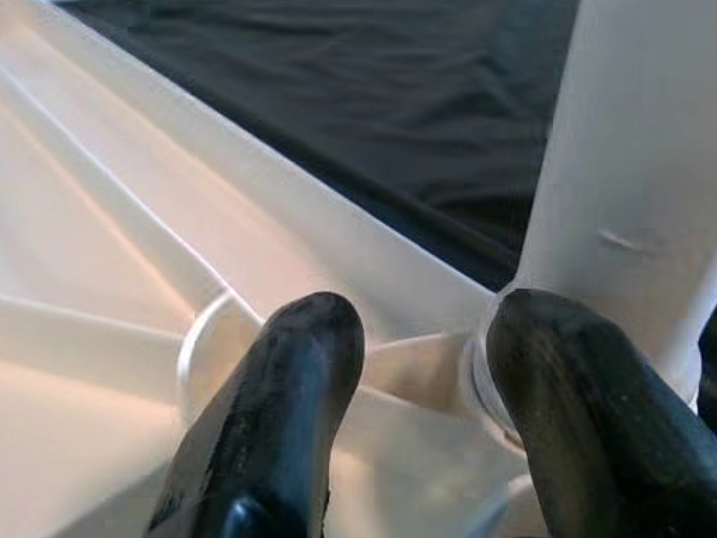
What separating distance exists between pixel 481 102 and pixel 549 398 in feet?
0.96

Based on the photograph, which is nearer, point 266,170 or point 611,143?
point 611,143

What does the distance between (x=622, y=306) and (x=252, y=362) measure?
0.06 m

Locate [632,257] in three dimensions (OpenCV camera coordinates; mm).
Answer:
(43, -2, 89)

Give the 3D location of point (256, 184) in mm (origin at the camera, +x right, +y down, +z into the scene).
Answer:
(-40, -34, 232)

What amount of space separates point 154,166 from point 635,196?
0.21 metres

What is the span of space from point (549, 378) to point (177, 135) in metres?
0.23

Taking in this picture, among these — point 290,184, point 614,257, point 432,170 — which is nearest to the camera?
point 614,257

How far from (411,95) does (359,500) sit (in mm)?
273

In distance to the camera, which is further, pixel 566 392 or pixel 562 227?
pixel 562 227

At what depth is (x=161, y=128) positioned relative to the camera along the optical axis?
10.74 inches

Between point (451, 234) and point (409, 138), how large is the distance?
0.09m

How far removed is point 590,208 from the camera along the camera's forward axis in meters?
0.09

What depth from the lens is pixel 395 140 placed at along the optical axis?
0.31 meters

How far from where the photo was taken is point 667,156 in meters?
0.08

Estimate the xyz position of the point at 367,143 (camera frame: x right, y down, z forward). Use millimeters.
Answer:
(5, -67, 310)

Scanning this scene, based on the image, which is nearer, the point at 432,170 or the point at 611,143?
the point at 611,143

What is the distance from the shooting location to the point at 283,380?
0.07 m

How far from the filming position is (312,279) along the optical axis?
0.632ft

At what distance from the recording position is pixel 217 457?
6.0 cm

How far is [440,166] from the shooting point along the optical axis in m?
0.29

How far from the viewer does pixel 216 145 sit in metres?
0.25

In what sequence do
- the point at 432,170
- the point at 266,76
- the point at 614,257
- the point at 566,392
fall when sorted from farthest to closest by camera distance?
1. the point at 266,76
2. the point at 432,170
3. the point at 614,257
4. the point at 566,392
